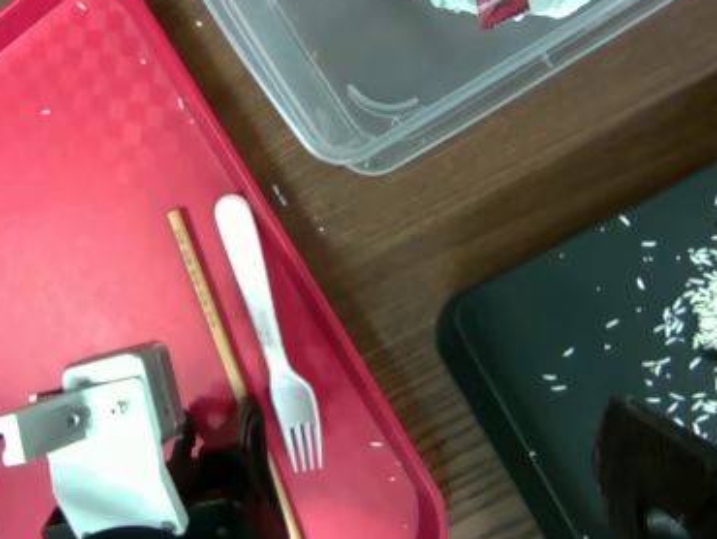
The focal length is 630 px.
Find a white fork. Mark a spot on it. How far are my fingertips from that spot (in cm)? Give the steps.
Where the fingertips would meet: at (291, 425), depth ≈ 9.5 cm
White fork: at (291, 392), depth ≈ 35.6 cm
Ahead = object depth - fingertip depth = 35.6 - 9.5 = 26.1 cm
Right of the fingertips ≈ 0.0 cm
Down from the fingertips ≈ 7.8 cm
Straight-line distance = sqrt(ahead^2 + right^2 + down^2) = sqrt(26.1^2 + 0.0^2 + 7.8^2) = 27.2 cm
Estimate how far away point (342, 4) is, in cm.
35.0
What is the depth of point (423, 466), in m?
0.336
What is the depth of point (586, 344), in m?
0.326
